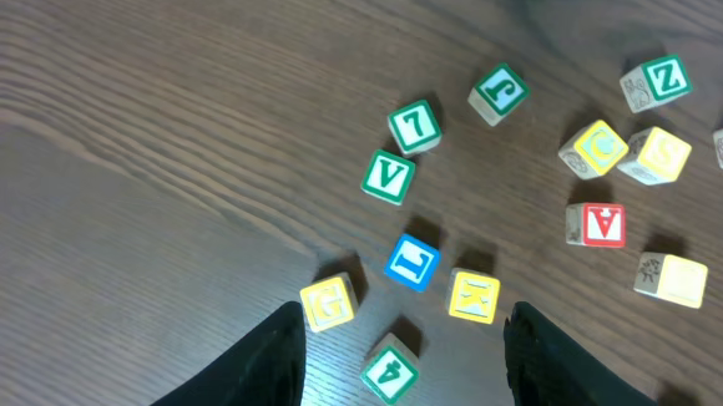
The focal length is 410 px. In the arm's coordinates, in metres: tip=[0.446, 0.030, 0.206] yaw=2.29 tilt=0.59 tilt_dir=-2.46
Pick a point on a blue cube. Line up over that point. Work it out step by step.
Blue cube: pixel (411, 267)
Going straight down, the gripper lands at: (394, 269)
Error right in the image: about 0.012 m
Error up in the image: about 0.002 m
Image right, in the arm's axes = (cos(yaw), sin(yaw)) = (cos(2.29), sin(2.29)) = (-0.659, 0.752)
Image up, in the arm's axes = (-sin(yaw), cos(yaw)) = (-0.752, -0.659)
Move = error right * image right + error up * image up = 0.012 * (-0.659, 0.752) + 0.002 * (-0.752, -0.659) = (-0.009, 0.008) m
Target = tip + move = (0.446, 0.030) + (-0.009, 0.008) = (0.437, 0.038) m
Distance to move = sqrt((-0.009)^2 + 0.008^2) = 0.012 m
Already lined up (within 0.02 m)? 0.012 < 0.02, so yes
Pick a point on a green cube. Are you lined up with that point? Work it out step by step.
Green cube: pixel (392, 169)
Going straight down, the gripper lands at: (394, 269)
Error right in the image: about -0.002 m
Error up in the image: about 0.067 m
Image right, in the arm's axes = (cos(yaw), sin(yaw)) = (cos(2.29), sin(2.29)) = (-0.659, 0.752)
Image up, in the arm's axes = (-sin(yaw), cos(yaw)) = (-0.752, -0.659)
Move = error right * image right + error up * image up = -0.002 * (-0.659, 0.752) + 0.067 * (-0.752, -0.659) = (-0.049, -0.046) m
Target = tip + move = (0.446, 0.030) + (-0.049, -0.046) = (0.397, -0.016) m
Distance to move = sqrt((-0.049)^2 + (-0.046)^2) = 0.067 m
Lined up (within 0.02 m)? 0.067 >= 0.02, so no
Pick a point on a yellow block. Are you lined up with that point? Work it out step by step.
Yellow block: pixel (328, 299)
Going straight down, the gripper lands at: (394, 269)
Error right in the image: about -0.044 m
Error up in the image: about -0.020 m
Image right, in the arm's axes = (cos(yaw), sin(yaw)) = (cos(2.29), sin(2.29)) = (-0.659, 0.752)
Image up, in the arm's axes = (-sin(yaw), cos(yaw)) = (-0.752, -0.659)
Move = error right * image right + error up * image up = -0.044 * (-0.659, 0.752) + (-0.020) * (-0.752, -0.659) = (0.044, -0.020) m
Target = tip + move = (0.446, 0.030) + (0.044, -0.020) = (0.490, 0.010) m
Distance to move = sqrt(0.044^2 + (-0.020)^2) = 0.048 m
Lined up (within 0.02 m)? 0.048 >= 0.02, so no
